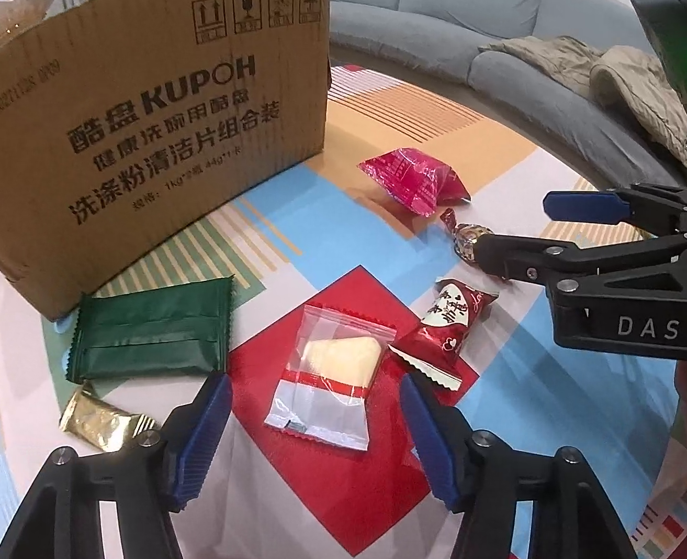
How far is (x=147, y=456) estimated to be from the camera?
6.1 centimetres

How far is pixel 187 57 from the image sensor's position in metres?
0.114

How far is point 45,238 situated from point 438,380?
19.8 centimetres

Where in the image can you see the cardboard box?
[126,145]

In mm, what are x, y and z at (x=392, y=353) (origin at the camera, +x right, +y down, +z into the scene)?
(23, 35, 148)

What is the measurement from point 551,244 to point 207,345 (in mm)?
152

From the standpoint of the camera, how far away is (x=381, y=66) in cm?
92.5

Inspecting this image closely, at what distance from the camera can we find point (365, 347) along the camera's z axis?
0.139 metres

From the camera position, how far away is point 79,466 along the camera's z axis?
2.10 inches

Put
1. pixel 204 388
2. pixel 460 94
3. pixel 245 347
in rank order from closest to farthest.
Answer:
pixel 204 388
pixel 245 347
pixel 460 94

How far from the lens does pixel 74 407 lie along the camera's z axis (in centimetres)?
10.8

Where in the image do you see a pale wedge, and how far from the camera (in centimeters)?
(330, 376), 12.9 centimeters

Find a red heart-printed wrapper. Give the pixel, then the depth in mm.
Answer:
(445,327), 136 mm

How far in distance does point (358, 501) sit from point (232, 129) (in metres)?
0.199

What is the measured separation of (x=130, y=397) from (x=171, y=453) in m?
0.084

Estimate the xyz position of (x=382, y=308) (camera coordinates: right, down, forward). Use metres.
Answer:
(0.020, 0.015, 0.163)

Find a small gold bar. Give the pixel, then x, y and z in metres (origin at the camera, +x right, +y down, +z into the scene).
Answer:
(102, 420), at (-0.110, 0.065, 0.107)

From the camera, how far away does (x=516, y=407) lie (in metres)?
0.134

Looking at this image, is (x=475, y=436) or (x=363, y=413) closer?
(x=475, y=436)

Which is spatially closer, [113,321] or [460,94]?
[113,321]

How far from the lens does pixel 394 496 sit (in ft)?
0.358

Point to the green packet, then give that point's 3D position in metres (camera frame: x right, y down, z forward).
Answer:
(151, 330), at (-0.093, 0.024, 0.136)
